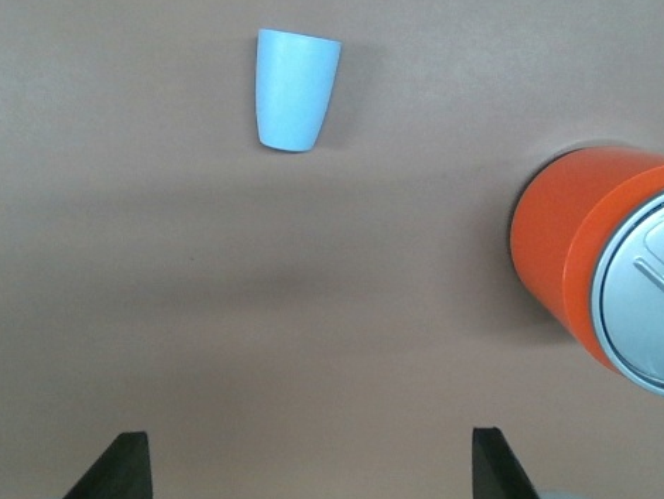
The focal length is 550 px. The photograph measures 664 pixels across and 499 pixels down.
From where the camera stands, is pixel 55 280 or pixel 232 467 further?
pixel 232 467

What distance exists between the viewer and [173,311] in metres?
0.630

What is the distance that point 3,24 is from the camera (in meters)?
0.561

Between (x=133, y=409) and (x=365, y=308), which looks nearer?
(x=365, y=308)

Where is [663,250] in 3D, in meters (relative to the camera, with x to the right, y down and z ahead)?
(0.232, 0.001, 0.374)

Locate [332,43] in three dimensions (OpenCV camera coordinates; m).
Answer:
(0.001, -0.191, 0.500)

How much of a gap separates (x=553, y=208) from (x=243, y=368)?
1.255 ft

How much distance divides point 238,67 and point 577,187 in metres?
0.348

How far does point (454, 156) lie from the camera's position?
0.563 metres

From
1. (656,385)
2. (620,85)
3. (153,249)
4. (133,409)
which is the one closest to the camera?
(656,385)

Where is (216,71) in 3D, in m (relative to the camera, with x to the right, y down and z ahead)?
(-0.118, -0.183, 0.560)

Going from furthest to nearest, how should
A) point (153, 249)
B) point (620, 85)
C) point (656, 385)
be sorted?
point (153, 249) > point (620, 85) > point (656, 385)

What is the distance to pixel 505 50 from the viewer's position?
1.746ft

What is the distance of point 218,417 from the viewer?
660 millimetres

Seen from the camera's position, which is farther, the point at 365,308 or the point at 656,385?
the point at 365,308

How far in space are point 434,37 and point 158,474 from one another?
60.0cm

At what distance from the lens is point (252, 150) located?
0.578m

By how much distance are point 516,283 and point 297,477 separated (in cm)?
35.3

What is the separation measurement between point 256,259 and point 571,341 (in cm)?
36.3

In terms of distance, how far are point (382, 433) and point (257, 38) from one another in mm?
463

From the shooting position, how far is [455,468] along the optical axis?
2.152 ft

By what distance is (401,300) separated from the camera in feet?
1.991

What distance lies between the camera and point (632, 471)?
640 mm
